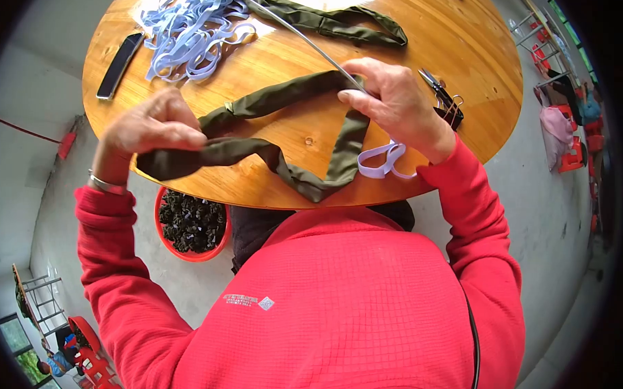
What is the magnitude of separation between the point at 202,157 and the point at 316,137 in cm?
14.4

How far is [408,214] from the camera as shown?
50.5 cm

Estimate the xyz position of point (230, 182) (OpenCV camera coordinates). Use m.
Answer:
(-0.105, -0.016, 0.261)

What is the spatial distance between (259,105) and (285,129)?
4.7 centimetres

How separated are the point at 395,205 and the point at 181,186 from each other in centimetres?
46.0

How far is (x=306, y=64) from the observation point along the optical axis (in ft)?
0.854

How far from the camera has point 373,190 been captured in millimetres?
263

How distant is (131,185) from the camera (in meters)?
0.941

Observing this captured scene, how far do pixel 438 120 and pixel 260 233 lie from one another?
0.395 meters

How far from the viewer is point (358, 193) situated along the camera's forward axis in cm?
26.1

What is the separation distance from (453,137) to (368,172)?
108 mm

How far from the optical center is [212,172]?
258mm

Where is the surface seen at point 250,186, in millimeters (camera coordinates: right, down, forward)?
(-78, -10, 262)

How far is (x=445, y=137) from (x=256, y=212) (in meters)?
0.398

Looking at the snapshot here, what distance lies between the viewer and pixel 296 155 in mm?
263

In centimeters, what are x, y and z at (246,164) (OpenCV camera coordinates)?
(-8.4, -4.0, 26.2)

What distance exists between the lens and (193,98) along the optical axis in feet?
0.845

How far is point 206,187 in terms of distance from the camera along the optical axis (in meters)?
0.260
